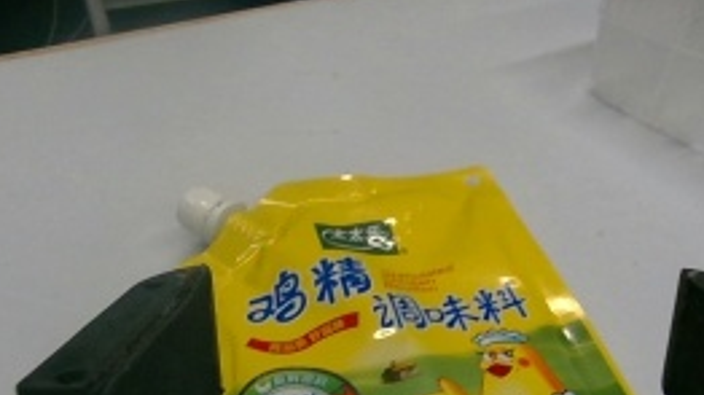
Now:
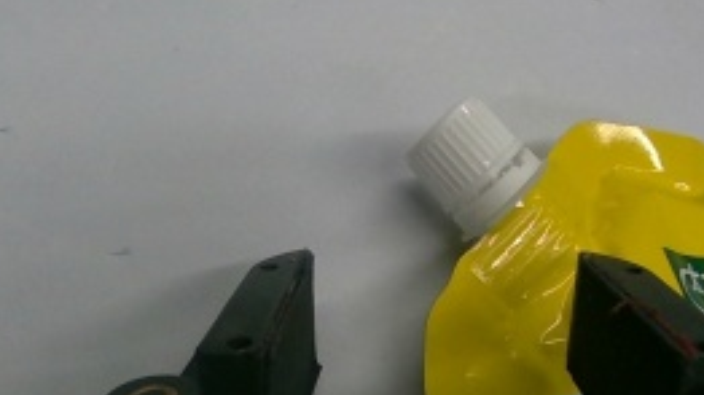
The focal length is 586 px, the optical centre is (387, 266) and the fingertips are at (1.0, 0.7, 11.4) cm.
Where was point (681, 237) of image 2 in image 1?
[332, 216]
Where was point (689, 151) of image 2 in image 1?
[352, 180]
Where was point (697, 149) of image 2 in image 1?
[361, 179]
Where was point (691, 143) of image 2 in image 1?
[355, 177]
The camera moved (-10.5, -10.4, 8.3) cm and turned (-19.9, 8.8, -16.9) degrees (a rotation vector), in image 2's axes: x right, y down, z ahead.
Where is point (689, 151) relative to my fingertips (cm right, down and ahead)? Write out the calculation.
Same point in image 1: (352, 180)
Lens distortion: small
Without the rotation = (352, 180) rotated by (19.9, -8.8, 16.9) degrees = (314, -72)
Disparity in x = 314 - 689 = -375 px
Pixels from centre = 314 - 387 = -73 px
Depth = (focal length × move right - pixels from centre × move ahead) / disparity = (586 × (-10.5) - (-73) × 8.3) / (-375) = (-6153 - (-605.9)) / (-375) = -5547.1 / (-375) = 14.8 cm
Right of the camera = (x - centre x) × depth / focal length = (689 - 387) × 14.8 / 586 = 7.6 cm
Down from the camera = (y - centre y) × depth / focal length = (151 - 266) × 14.8 / 586 = -2.9 cm
Offset = (right, down, depth) - fingertips = (7.6, -2.9, 14.8) - (1.0, 0.7, 11.4) = (6.6, -3.6, 3.4) cm
Between the fingers? no
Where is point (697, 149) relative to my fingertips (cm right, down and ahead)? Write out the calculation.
Same point in image 1: (361, 179)
Lens distortion: small
Without the rotation = (361, 179) rotated by (19.9, -8.8, 16.9) degrees = (324, -70)
Disparity in x = 324 - 697 = -373 px
Pixels from centre = 324 - 387 = -63 px
Depth = (focal length × move right - pixels from centre × move ahead) / disparity = (586 × (-10.5) - (-63) × 8.3) / (-373) = (-6153 - (-522.9)) / (-373) = -5630.1 / (-373) = 15.1 cm
Right of the camera = (x - centre x) × depth / focal length = (697 - 387) × 15.1 / 586 = 8.0 cm
Down from the camera = (y - centre y) × depth / focal length = (149 - 266) × 15.1 / 586 = -3.0 cm
Offset = (right, down, depth) - fingertips = (8.0, -3.0, 15.1) - (1.0, 0.7, 11.4) = (7.0, -3.7, 3.7) cm
Between the fingers? no
